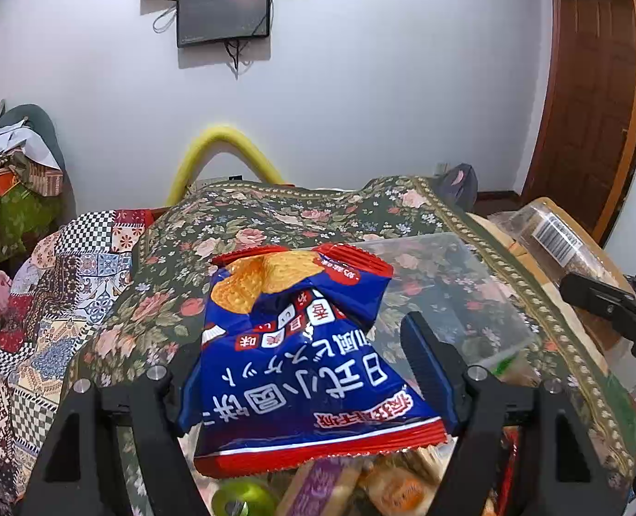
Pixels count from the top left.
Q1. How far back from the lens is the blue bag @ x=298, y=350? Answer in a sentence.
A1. It's about 0.079 meters away.

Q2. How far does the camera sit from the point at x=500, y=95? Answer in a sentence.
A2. The depth is 1.308 meters.

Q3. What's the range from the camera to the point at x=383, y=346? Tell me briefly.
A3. Approximately 0.265 meters.

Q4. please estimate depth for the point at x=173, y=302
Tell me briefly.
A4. Looks like 0.301 meters.

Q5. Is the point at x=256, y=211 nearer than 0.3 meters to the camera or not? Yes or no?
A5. No.

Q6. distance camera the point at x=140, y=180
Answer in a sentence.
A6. The camera is 1.176 meters from the point at x=140, y=180.

